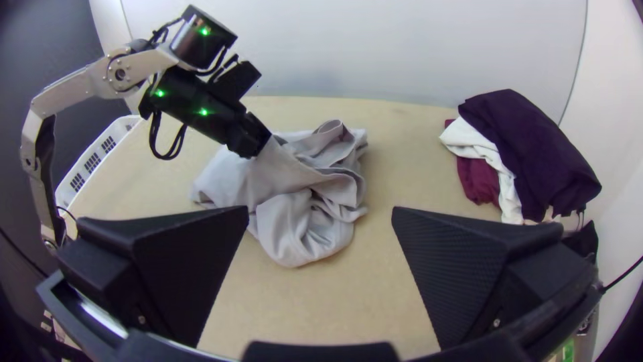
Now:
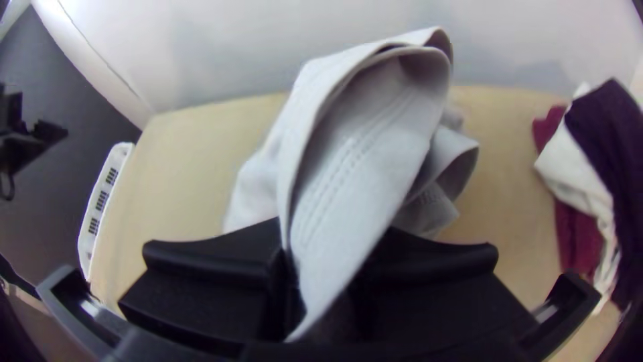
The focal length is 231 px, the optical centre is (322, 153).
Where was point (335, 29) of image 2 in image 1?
[329, 64]
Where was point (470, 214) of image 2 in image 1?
[394, 157]
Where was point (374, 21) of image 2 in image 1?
[354, 63]
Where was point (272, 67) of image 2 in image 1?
[279, 84]
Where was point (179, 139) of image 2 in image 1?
hidden
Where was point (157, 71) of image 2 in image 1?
hidden
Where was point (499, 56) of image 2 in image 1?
[437, 94]
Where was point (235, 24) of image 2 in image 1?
[263, 46]
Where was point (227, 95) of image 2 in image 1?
hidden
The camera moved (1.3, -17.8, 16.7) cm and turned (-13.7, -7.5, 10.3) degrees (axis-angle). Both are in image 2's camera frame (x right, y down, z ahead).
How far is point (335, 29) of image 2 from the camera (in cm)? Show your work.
In image 1: (329, 64)
Lens distortion: too large to triangulate
Depth ~ 39.9 cm
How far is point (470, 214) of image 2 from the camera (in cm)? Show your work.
In image 1: (394, 157)
Lens distortion: too large to triangulate
Depth ~ 20.1 cm
